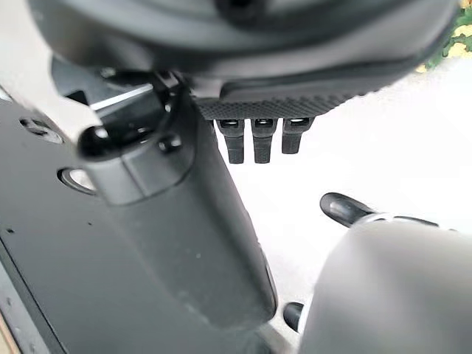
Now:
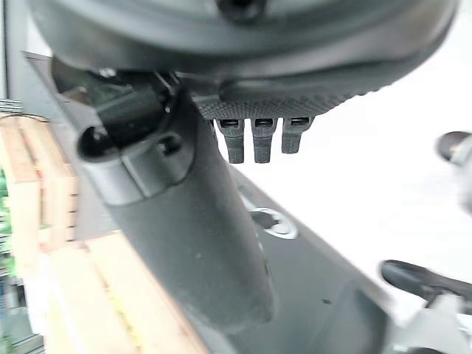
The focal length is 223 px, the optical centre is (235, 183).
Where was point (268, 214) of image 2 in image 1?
hidden
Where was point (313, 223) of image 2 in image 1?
hidden
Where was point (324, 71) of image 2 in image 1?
on the gripper
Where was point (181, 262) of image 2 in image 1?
on the gripper
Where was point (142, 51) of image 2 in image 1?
on the gripper
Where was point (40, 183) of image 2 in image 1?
out of view
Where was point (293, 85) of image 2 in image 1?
on the gripper
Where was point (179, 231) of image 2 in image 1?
on the gripper
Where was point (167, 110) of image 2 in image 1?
on the gripper
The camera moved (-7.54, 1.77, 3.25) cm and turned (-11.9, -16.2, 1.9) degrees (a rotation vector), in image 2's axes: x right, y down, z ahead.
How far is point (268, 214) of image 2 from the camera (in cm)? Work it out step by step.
Match in image 1: hidden, so can't triangulate
Depth ≈ 63.7 cm
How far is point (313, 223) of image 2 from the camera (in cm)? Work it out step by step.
Match in image 1: hidden, so can't triangulate
Depth ≈ 64.8 cm
